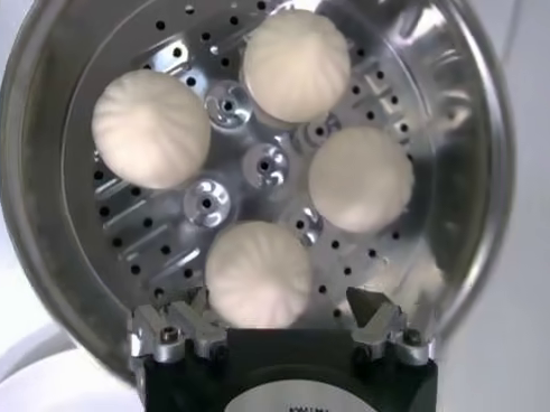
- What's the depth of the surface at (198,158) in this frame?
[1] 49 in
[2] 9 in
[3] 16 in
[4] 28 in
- 2
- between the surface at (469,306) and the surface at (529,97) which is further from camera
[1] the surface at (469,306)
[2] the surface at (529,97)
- 2
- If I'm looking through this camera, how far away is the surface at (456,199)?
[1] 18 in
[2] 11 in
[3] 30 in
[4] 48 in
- 2
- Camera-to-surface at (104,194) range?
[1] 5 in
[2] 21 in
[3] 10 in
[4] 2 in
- 3
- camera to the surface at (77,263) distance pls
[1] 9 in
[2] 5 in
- 1
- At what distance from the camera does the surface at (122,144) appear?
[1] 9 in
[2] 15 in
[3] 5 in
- 1
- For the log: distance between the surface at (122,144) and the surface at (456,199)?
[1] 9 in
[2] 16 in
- 1
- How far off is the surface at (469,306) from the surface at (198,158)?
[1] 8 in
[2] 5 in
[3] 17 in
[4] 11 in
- 1
